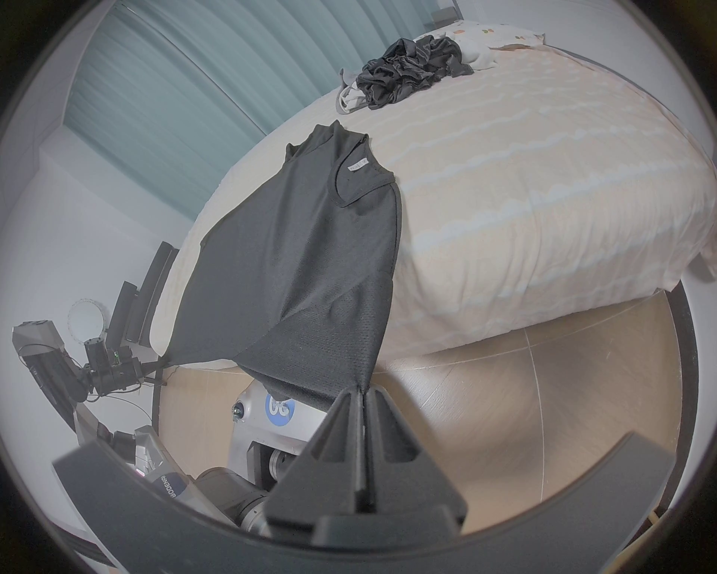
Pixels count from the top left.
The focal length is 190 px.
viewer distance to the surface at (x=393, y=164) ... 9 in
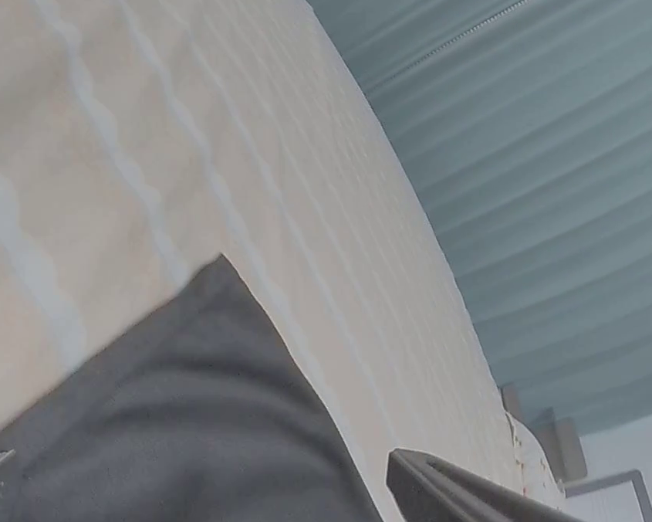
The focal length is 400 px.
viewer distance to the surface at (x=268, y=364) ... 8 in
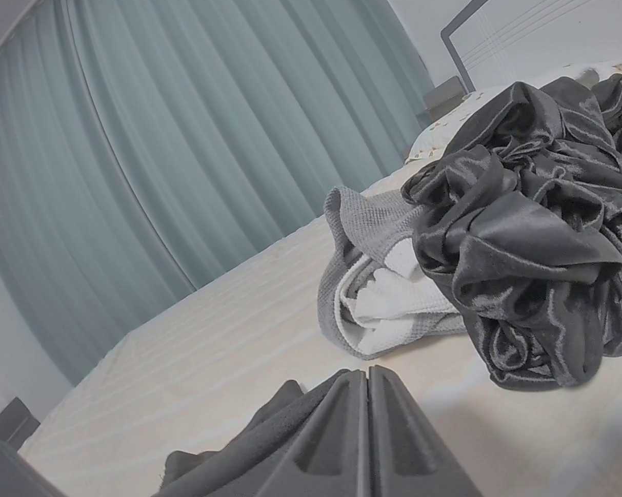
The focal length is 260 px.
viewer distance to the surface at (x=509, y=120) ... 6 in
